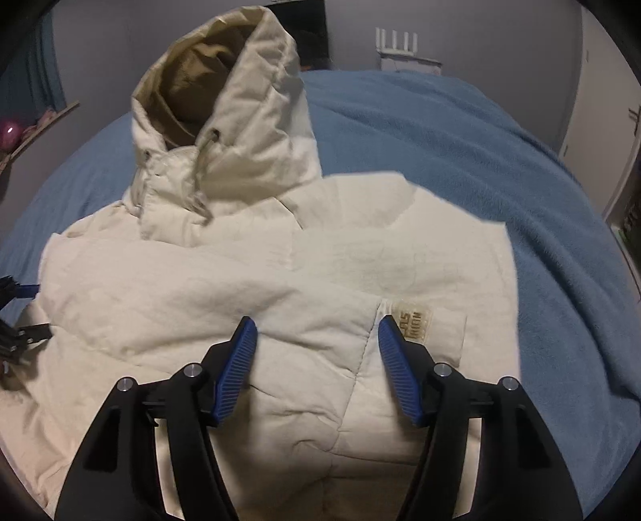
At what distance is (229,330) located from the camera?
0.117 m

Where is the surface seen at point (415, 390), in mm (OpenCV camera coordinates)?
(31, 42, 69)

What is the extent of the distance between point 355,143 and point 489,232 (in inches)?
7.59

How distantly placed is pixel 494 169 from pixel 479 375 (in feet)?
0.791

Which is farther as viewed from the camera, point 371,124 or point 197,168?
point 371,124

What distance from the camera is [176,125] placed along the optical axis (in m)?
0.274

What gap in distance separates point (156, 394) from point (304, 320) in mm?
77

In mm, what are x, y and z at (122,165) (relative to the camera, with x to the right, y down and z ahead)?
(-405, -198, 362)

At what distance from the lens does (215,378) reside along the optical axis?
73 mm

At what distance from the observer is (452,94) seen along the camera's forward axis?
36.7 cm

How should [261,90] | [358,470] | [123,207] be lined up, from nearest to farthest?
[358,470], [261,90], [123,207]

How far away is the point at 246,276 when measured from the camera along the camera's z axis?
122mm

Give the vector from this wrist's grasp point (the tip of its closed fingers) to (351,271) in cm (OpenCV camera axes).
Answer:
(1.8, -3.1, 2.0)

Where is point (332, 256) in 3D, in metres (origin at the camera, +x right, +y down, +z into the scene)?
(0.008, -0.003, 0.157)

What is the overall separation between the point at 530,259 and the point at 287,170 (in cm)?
23.0

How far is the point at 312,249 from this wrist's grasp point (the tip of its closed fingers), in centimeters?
5.7

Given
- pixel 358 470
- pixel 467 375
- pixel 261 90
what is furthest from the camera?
pixel 261 90

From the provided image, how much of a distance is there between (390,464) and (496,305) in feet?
0.374

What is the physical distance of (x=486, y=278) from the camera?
0.459ft

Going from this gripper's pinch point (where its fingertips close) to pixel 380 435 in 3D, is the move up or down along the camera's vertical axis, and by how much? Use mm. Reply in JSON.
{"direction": "down", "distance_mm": 44}

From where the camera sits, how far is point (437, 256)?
146 millimetres

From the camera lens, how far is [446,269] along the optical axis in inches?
5.59

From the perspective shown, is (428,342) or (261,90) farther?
(261,90)

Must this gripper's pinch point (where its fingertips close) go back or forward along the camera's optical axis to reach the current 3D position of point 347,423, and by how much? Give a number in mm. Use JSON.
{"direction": "back", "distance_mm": 30}

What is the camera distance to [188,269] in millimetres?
124

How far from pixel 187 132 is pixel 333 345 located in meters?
0.351
